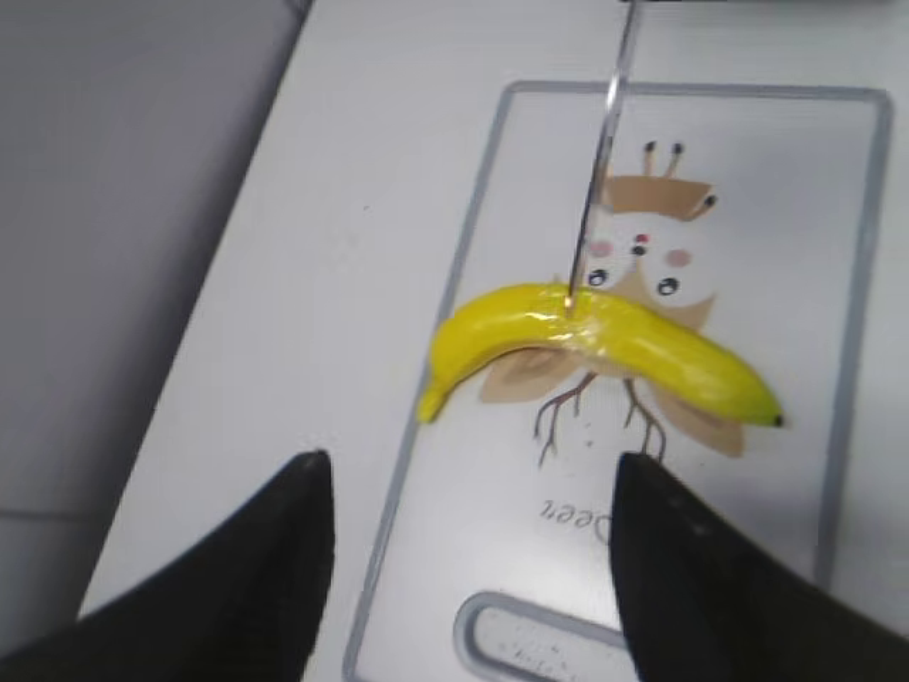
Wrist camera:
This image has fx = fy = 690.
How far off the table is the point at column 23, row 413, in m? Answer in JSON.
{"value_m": 0.041}
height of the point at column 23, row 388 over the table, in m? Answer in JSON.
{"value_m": 0.049}
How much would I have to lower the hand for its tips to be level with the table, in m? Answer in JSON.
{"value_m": 0.254}
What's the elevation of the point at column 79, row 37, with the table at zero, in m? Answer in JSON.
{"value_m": 0.106}
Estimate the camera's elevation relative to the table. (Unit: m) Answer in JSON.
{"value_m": 0.372}
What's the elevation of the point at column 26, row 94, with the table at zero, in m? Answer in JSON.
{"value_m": 0.121}
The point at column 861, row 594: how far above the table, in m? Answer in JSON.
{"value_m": 0.000}
